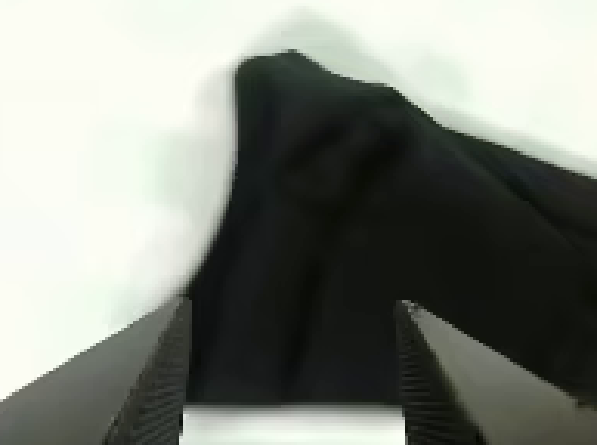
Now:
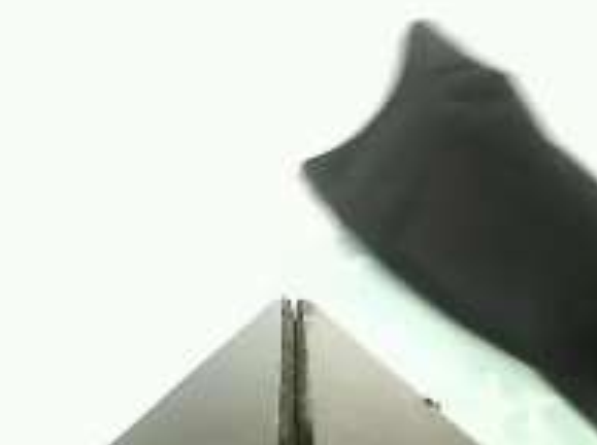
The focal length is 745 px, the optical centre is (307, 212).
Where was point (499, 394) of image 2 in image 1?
out of view
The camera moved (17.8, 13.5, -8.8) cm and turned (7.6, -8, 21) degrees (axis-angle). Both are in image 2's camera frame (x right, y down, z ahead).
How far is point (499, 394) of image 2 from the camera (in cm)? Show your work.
Same point in image 1: out of view, so can't triangulate
Estimated depth ≈ 52.1 cm
